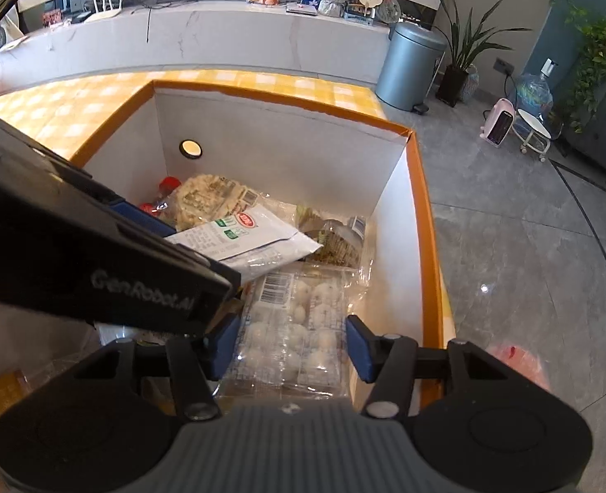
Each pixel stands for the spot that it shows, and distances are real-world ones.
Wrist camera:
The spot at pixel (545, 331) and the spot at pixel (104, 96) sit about 1.313 meters from each other.
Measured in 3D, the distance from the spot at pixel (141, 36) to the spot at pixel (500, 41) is 2.032 meters.
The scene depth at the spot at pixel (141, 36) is 1.098 meters.
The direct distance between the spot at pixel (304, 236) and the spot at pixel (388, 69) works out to 1.365 meters.
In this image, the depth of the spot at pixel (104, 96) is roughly 0.379 meters.
